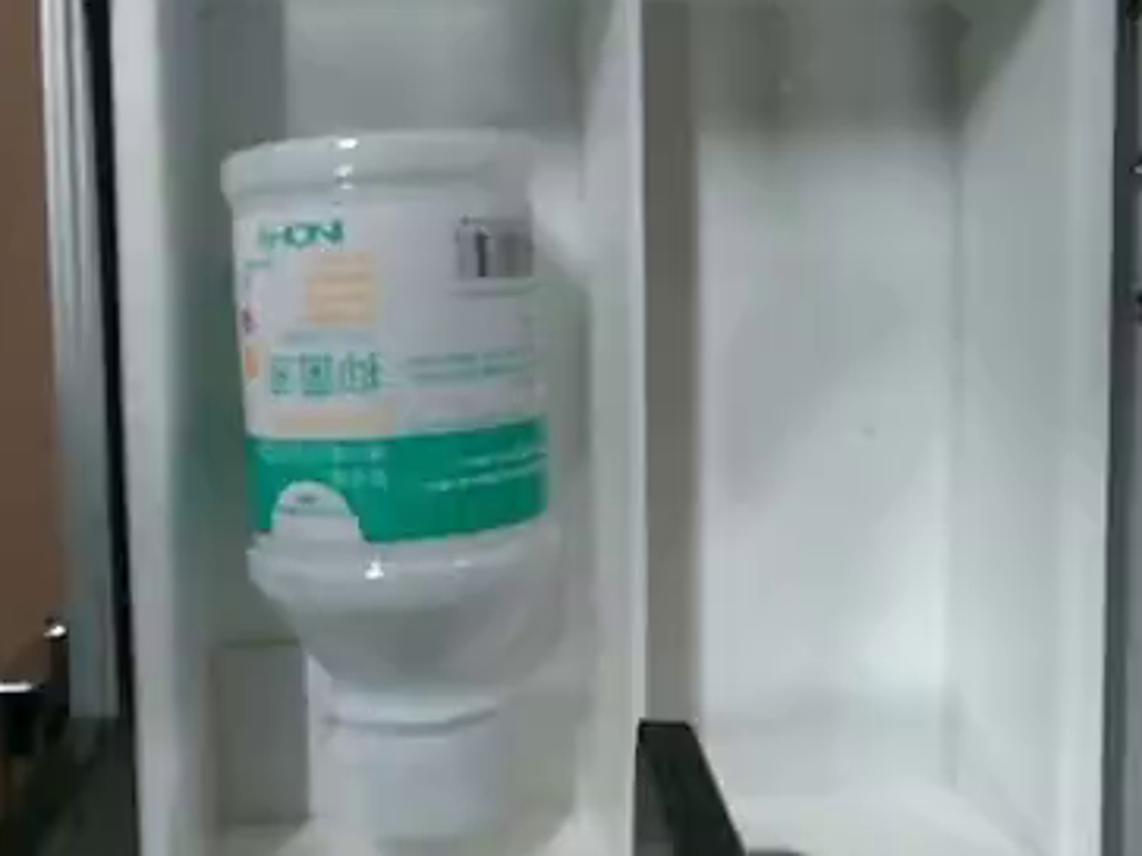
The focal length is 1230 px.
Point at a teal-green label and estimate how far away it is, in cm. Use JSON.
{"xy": [429, 486], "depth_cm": 16.1}
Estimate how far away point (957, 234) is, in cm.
20.9
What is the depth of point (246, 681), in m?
0.199
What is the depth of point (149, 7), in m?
0.159
